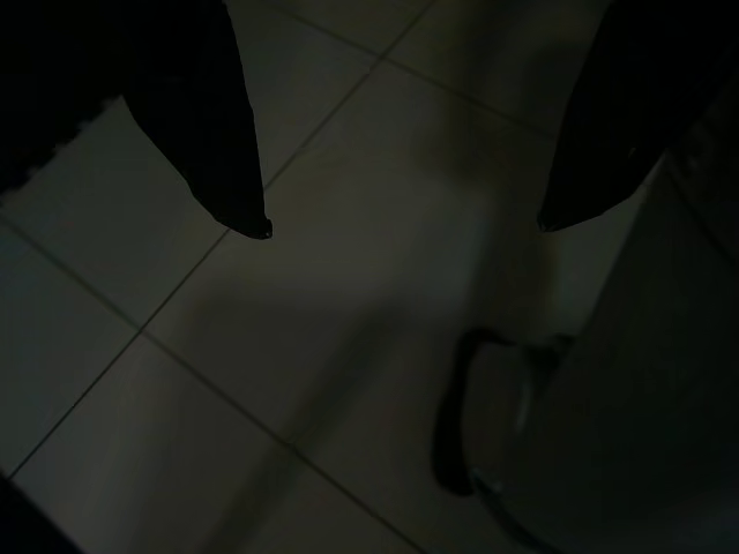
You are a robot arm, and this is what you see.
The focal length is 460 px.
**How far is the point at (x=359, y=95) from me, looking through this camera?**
0.725 m

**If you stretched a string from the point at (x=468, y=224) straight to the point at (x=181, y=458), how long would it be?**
0.485 m

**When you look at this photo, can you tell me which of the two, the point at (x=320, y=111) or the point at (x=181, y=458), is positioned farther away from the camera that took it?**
the point at (x=320, y=111)

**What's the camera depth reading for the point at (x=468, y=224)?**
0.636 m

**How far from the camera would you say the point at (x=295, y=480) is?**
0.556 m

